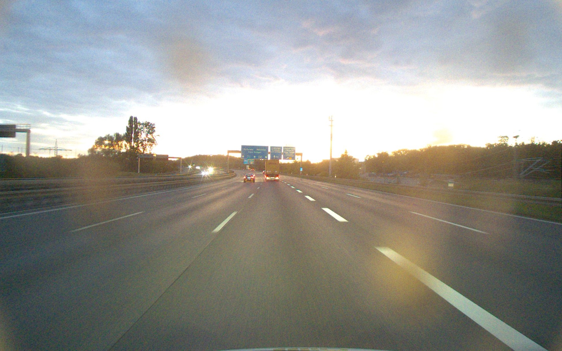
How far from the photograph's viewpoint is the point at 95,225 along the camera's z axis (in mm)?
13817

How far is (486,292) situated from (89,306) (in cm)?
491

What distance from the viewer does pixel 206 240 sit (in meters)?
10.8

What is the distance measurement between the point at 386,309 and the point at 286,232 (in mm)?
6758

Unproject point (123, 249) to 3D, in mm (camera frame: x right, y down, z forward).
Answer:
(-3217, 1464, 9399)

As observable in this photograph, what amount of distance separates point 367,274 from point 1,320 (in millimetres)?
4757

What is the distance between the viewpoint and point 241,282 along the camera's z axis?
6.63 m

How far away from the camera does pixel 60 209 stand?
1967cm

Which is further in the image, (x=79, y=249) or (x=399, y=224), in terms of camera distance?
(x=399, y=224)

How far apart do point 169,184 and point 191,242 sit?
133 ft

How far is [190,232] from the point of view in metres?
12.1

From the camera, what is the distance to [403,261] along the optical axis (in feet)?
27.1

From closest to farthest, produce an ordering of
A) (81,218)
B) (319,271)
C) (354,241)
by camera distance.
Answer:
(319,271), (354,241), (81,218)

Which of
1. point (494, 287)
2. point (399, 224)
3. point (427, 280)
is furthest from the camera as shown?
point (399, 224)

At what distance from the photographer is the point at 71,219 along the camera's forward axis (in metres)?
15.4

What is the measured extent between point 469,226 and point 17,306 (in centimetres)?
1192

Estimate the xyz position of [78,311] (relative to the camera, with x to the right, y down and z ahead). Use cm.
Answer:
(-227, 145, 517)

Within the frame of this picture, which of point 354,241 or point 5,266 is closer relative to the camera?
point 5,266

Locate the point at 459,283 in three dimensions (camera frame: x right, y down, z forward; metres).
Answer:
(2.42, 1.48, 6.60)

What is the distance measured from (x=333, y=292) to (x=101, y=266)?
158 inches

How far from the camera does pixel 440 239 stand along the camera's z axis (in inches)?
435

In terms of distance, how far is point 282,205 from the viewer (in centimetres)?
2239

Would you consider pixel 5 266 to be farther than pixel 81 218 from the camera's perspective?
No
